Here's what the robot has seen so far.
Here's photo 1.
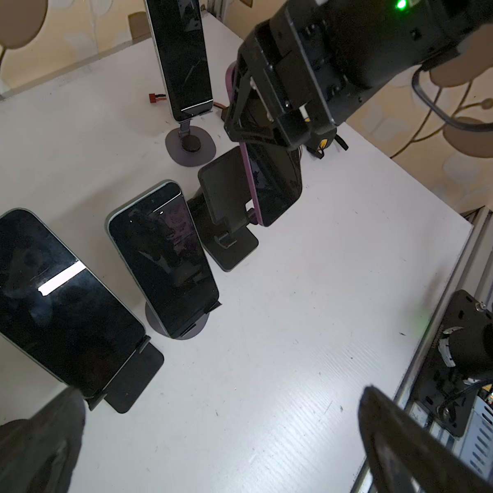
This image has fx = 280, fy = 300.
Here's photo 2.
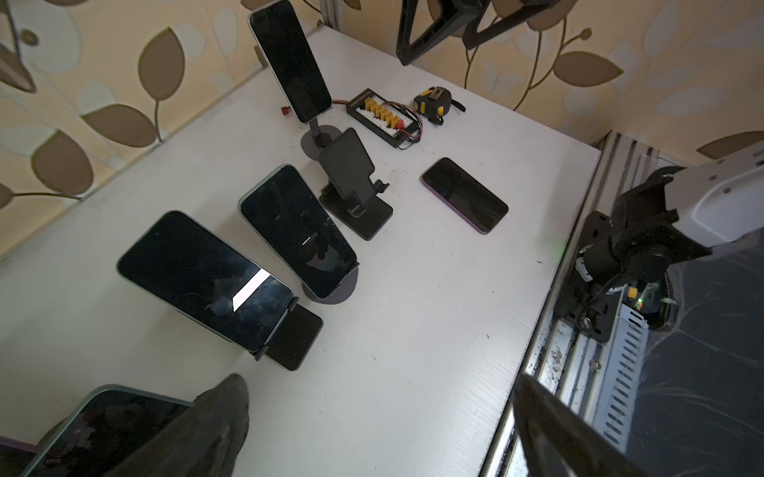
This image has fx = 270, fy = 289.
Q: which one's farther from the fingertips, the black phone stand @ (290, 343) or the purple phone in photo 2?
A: the purple phone
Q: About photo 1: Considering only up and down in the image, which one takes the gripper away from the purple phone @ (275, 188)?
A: down
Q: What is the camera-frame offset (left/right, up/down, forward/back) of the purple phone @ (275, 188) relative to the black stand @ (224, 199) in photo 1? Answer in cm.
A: 5 cm right / 0 cm up / 4 cm back
